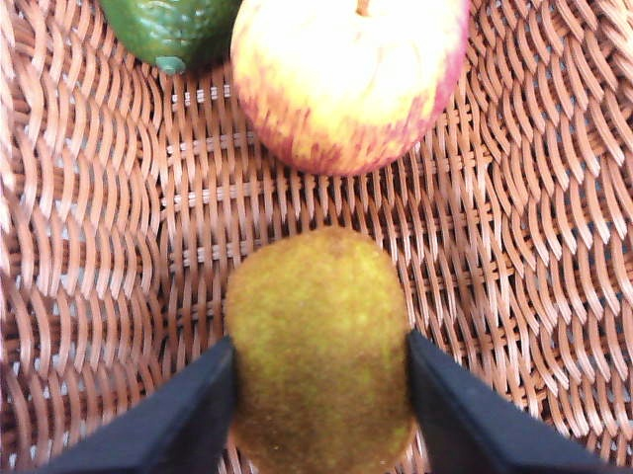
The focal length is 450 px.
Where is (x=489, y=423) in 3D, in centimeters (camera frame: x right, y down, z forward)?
(2.8, 3.2, 7.8)

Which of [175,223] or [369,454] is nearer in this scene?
[369,454]

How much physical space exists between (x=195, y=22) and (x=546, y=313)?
0.155 m

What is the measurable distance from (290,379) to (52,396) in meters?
0.064

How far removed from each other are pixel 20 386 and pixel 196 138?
0.105m

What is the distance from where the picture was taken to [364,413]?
0.110m

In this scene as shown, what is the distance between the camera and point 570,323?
0.489ft

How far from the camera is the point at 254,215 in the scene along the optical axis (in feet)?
0.563

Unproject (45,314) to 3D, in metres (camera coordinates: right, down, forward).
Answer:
(-0.075, 0.021, 0.123)

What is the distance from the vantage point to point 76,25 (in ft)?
0.504

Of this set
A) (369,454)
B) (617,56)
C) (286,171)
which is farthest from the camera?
(286,171)

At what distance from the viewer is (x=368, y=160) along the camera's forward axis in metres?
0.138

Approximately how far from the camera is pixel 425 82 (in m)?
0.122

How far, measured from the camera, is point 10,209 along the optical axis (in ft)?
0.394

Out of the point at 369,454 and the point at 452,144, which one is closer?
the point at 369,454

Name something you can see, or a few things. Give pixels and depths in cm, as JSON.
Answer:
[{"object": "yellow-brown fruit", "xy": [318, 346], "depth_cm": 11.0}, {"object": "green fruit", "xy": [169, 30], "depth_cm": 14.9}, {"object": "red-yellow apple", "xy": [346, 80], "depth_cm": 11.7}]

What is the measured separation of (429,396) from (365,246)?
4.2cm

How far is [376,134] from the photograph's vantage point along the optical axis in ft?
0.420
